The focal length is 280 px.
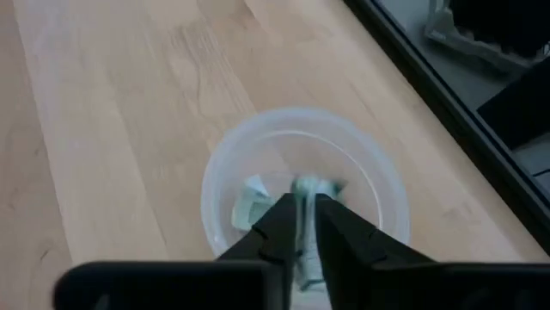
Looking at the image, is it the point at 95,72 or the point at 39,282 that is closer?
the point at 39,282

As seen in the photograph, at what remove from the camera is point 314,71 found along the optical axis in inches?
9.96

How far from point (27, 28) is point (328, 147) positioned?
0.796 ft

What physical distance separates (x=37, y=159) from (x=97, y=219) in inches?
2.17

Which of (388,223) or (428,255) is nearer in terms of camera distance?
(388,223)

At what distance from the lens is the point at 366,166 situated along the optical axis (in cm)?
16.1

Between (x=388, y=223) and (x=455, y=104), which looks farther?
(x=455, y=104)

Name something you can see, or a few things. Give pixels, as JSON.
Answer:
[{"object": "packet", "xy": [317, 186]}, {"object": "clear plastic cup", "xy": [215, 186]}]

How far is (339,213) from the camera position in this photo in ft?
0.28

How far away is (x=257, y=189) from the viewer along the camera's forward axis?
189 millimetres

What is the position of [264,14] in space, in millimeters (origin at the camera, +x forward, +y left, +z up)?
(274, 11, 141)

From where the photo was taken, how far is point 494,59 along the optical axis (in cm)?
163.7

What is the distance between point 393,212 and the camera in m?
0.15

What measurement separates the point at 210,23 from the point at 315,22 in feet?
0.35

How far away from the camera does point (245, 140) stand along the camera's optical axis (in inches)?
5.81

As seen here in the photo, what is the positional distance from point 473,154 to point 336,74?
139mm

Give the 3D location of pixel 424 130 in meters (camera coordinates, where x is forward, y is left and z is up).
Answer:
(0.247, -0.132, 0.024)

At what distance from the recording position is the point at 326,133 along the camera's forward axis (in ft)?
0.54
